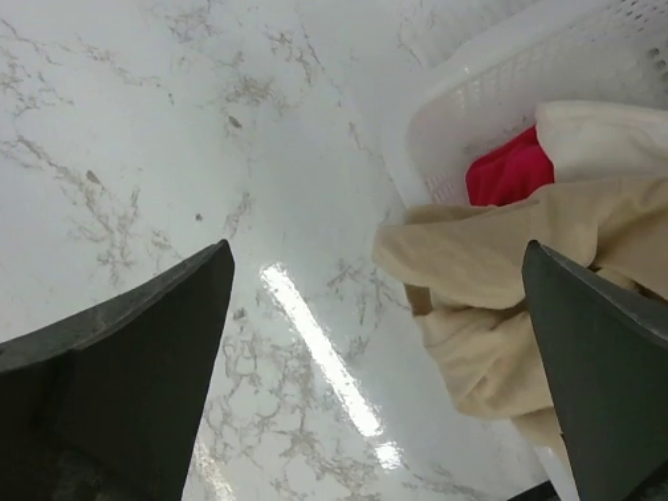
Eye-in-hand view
In image terms, to be aligned with the gripper, the tan t-shirt near (598,236) must travel to the left.
The sideways direction that takes the gripper toward the basket near (598,51) is right.
Vertical direction in the photo, the basket near (598,51) to the tan t-shirt near (598,236): down.
